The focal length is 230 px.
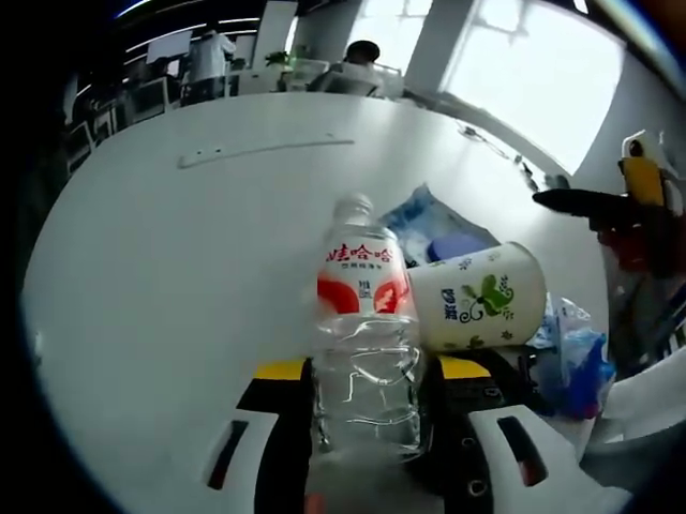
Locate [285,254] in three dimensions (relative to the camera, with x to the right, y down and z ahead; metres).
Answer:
(-0.064, -0.008, 0.175)

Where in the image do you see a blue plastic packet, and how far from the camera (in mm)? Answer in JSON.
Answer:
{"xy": [434, 225], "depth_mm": 230}

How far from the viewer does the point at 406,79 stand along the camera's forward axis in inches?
85.30

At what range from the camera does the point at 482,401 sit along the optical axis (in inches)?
2.57

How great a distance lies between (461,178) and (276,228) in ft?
1.172

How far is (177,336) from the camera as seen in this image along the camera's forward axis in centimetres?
10.7

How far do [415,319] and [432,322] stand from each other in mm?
14

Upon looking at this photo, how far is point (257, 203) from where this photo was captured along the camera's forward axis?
206mm

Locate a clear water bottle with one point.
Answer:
(364,343)

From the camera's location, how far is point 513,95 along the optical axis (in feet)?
4.577

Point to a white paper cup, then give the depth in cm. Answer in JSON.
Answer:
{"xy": [477, 298], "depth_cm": 11.1}

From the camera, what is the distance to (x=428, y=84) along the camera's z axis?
1986mm

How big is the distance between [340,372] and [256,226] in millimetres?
155

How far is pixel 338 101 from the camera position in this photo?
25.44 inches

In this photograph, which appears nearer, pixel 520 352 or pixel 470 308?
pixel 470 308

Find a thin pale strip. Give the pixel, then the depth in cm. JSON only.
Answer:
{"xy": [268, 150], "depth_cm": 28.6}

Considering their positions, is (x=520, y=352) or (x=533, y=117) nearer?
(x=520, y=352)

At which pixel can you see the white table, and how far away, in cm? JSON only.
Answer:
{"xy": [172, 278], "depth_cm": 13.0}

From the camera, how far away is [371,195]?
260 millimetres

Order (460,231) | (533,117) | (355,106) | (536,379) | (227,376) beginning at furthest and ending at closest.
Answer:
1. (533,117)
2. (355,106)
3. (460,231)
4. (536,379)
5. (227,376)

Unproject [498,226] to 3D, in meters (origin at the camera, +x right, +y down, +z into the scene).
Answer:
(0.206, -0.058, 0.304)

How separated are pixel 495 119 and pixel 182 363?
2.581 metres
